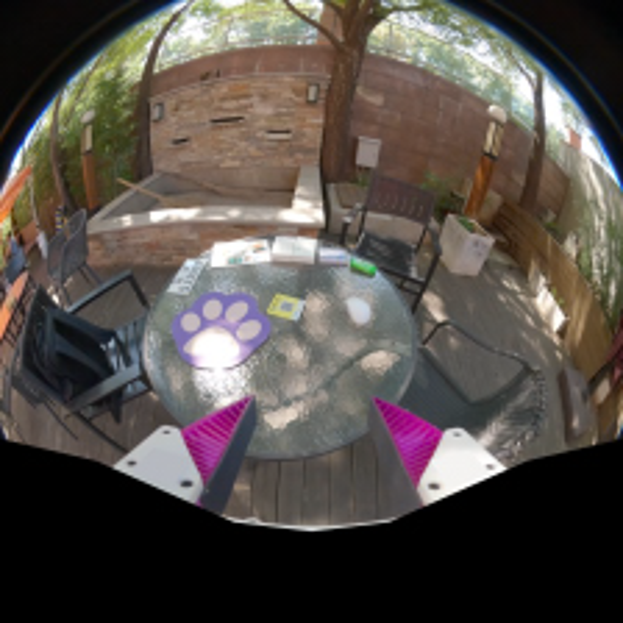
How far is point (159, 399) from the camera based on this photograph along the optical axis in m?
0.447

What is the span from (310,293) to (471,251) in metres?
2.165

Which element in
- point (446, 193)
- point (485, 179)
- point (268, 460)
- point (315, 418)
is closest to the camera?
point (268, 460)

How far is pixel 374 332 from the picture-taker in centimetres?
65.1

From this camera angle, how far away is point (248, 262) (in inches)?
31.64

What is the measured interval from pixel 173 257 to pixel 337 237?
1666 millimetres

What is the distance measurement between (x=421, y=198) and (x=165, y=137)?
139.69 inches

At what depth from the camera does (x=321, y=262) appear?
839 millimetres

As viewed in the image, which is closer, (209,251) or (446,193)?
(209,251)

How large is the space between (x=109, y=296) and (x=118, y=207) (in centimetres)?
130.7

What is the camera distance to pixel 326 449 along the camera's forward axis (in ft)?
1.403

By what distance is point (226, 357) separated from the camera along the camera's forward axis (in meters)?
0.547

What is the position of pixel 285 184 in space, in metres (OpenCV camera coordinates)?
(-0.378, -1.777, 3.107)

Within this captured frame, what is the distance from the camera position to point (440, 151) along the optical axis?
274.1cm

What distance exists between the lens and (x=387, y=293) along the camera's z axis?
769 mm

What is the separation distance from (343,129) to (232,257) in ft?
9.075

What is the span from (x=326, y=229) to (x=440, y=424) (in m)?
2.299

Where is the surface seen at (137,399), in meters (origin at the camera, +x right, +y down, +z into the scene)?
(-1.005, 0.510, 1.058)

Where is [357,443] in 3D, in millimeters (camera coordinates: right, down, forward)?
(231, 675, 1089)

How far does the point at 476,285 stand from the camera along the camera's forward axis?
2182mm

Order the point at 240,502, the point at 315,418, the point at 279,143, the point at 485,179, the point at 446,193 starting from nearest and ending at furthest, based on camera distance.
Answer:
the point at 315,418
the point at 240,502
the point at 485,179
the point at 279,143
the point at 446,193

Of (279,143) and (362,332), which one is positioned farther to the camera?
(279,143)

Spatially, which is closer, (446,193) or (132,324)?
(132,324)
